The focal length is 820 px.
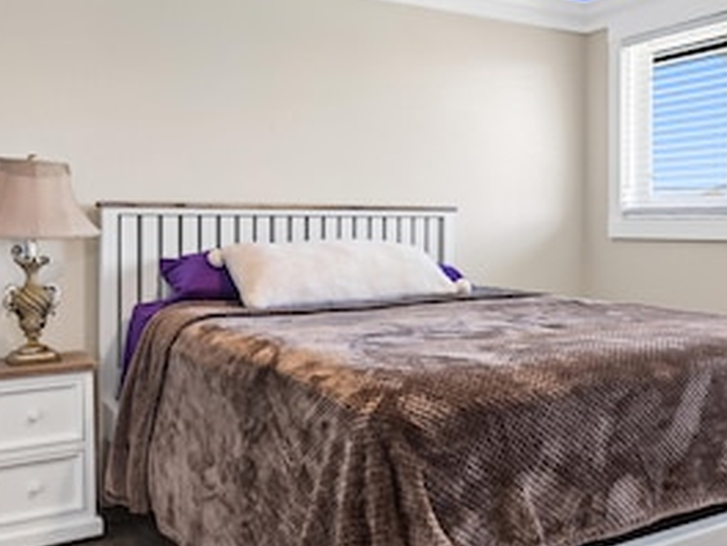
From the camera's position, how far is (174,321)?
2664 millimetres

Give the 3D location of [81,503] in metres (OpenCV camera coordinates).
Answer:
(-0.94, 0.76, 2.91)

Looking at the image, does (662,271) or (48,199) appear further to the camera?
(662,271)

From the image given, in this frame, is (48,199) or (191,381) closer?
(191,381)

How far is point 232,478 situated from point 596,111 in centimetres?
320

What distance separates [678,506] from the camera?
71.4 inches

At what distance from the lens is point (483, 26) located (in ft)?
13.4

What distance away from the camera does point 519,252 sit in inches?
168

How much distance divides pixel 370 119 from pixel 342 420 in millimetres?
2475

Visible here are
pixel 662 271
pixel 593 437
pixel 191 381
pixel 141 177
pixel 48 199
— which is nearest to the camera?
pixel 593 437

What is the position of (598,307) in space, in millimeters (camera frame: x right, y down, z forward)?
(810, 111, 2763)

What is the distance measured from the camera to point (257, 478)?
1.81 metres

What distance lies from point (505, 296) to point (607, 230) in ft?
4.44

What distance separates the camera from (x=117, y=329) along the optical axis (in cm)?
325

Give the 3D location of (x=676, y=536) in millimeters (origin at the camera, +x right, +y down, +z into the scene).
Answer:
(692, 572, 1805)

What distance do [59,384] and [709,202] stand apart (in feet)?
9.55

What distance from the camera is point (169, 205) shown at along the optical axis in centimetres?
332

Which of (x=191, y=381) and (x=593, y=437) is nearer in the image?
(x=593, y=437)

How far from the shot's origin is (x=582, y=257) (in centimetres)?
449

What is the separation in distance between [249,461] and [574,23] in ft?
10.9

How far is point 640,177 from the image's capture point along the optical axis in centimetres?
419

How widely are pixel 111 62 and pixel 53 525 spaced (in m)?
1.70

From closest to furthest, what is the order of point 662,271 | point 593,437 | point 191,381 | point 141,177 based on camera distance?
point 593,437 < point 191,381 < point 141,177 < point 662,271
